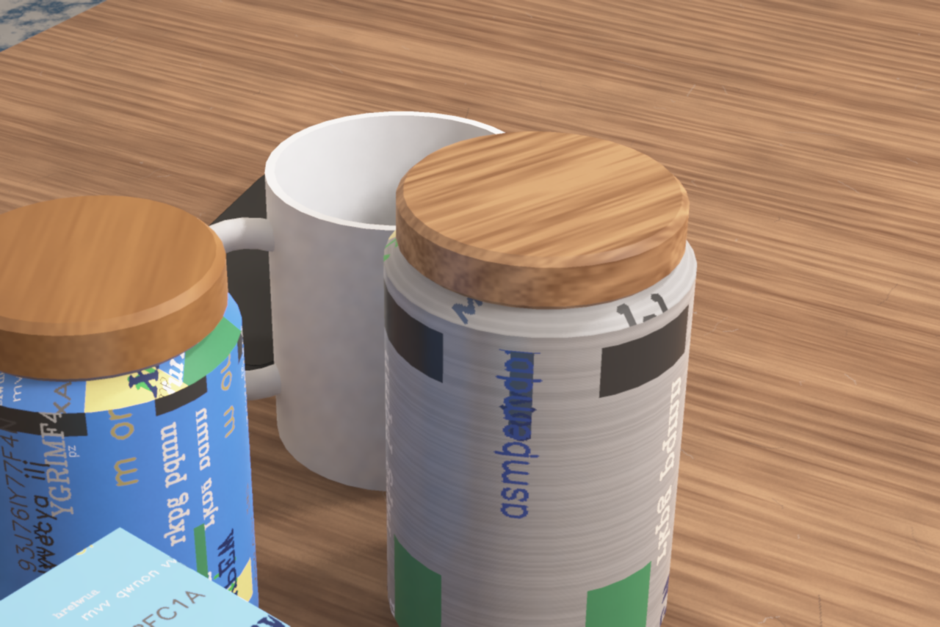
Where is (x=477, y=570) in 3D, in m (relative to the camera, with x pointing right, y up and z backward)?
(0.002, -0.069, -0.482)

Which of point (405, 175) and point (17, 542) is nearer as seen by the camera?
point (17, 542)

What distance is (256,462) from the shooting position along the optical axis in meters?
0.599

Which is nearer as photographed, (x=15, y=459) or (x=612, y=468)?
(x=15, y=459)

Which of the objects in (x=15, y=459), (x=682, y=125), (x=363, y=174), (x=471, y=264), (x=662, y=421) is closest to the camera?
(x=15, y=459)

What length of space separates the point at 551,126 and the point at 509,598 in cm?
38.9

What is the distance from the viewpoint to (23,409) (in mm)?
390

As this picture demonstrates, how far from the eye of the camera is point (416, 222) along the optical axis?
45.2 centimetres

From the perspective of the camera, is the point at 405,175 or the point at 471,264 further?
the point at 405,175

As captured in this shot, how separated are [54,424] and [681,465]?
0.267 meters

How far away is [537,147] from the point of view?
1.606 feet

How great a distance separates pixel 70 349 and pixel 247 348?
0.859ft

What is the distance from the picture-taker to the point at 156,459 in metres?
0.402

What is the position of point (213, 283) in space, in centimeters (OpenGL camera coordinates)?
(-5.8, 0.7, -40.3)

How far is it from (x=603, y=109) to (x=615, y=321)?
0.420 metres

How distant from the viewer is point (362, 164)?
61.5 cm

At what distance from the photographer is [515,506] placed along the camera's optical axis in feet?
1.536

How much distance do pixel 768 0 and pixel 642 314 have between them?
57.4cm

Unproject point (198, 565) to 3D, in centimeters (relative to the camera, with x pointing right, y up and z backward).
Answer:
(-6.4, -6.0, -42.4)

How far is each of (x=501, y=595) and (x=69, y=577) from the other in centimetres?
18.6

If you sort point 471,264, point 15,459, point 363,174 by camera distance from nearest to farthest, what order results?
point 15,459 < point 471,264 < point 363,174

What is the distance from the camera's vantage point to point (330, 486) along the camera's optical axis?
23.15 inches

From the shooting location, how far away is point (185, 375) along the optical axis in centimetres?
40.0
